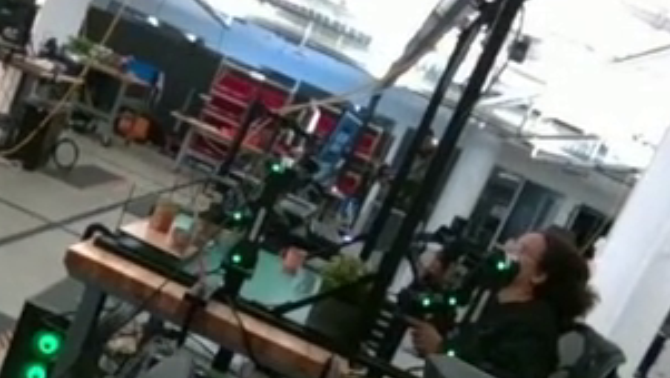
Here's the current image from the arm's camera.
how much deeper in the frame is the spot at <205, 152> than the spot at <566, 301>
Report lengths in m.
3.60 meters
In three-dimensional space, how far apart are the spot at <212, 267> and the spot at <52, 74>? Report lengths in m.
4.14 meters
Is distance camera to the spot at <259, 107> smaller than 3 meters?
No
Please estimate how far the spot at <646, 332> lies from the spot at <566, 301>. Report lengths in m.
3.13 meters
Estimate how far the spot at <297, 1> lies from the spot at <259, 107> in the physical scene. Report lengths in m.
0.90 meters
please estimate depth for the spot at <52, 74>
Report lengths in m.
5.58 meters
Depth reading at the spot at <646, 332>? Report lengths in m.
5.05 meters
